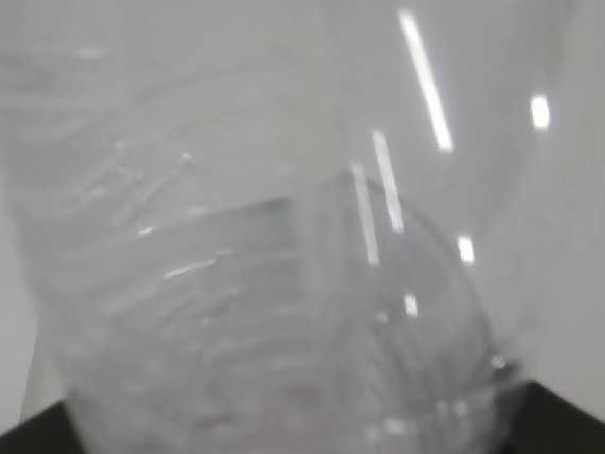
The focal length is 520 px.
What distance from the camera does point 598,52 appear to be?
0.342 m

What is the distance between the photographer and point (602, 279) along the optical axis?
32.9 centimetres

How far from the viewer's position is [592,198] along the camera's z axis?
332 millimetres

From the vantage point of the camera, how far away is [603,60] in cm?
34.1

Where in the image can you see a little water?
(243, 325)

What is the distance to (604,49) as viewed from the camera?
0.341 m
